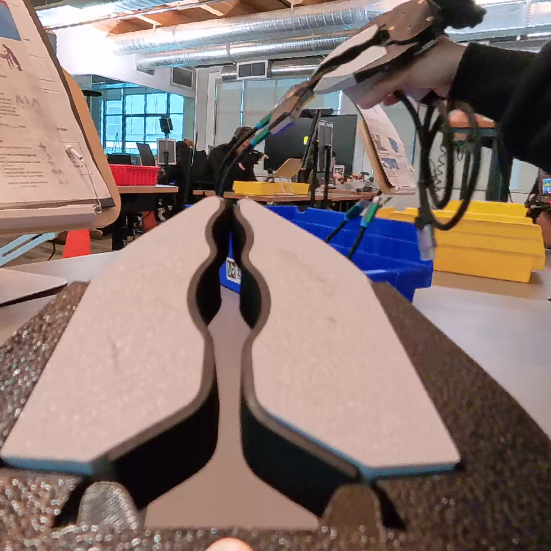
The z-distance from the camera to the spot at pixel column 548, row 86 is 18.6in.
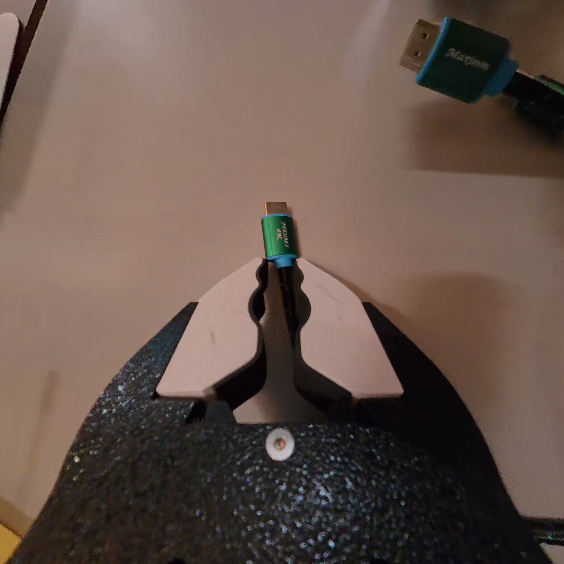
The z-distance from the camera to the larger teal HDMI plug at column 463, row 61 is 3.6in.
